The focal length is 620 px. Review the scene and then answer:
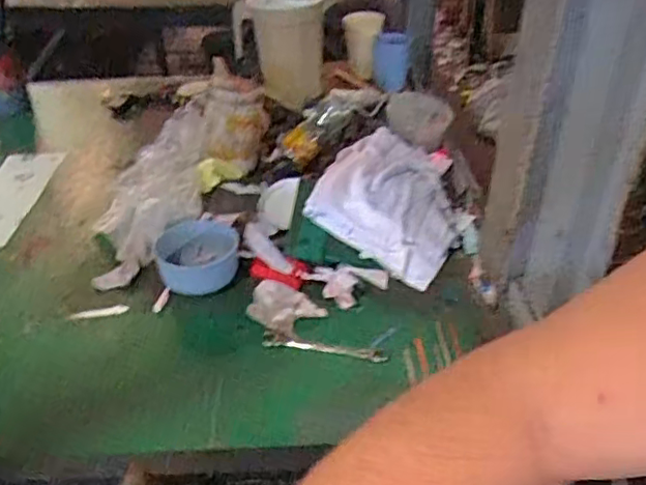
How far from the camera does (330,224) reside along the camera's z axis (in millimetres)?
834

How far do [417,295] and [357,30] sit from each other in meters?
0.770

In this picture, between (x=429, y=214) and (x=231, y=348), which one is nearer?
(x=231, y=348)

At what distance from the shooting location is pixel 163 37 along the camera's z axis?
2.189m

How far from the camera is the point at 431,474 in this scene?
34.9cm

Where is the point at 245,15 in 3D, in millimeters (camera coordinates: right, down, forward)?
(-138, -408, 1114)

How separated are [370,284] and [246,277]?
0.540 ft

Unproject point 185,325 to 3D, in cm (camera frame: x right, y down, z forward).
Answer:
(-16.9, 10.2, 76.3)

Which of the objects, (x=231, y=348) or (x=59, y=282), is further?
(x=59, y=282)

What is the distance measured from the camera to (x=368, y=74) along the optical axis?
58.73 inches

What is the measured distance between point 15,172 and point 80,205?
13.5 centimetres

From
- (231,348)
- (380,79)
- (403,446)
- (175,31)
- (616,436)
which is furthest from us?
(175,31)

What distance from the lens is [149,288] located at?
2.762ft

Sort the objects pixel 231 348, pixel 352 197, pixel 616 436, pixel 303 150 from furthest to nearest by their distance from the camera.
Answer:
pixel 303 150, pixel 352 197, pixel 231 348, pixel 616 436

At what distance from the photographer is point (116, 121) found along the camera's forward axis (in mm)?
1309

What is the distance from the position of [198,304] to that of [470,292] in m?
0.352

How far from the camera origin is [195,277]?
2.599ft

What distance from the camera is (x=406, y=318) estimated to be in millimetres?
757

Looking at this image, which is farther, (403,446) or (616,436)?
(403,446)

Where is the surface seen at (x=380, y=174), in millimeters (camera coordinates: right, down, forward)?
(81, -96, 877)

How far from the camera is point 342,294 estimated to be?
786 mm

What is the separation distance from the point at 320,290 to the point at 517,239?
258 mm

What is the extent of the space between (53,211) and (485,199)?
69.4 cm
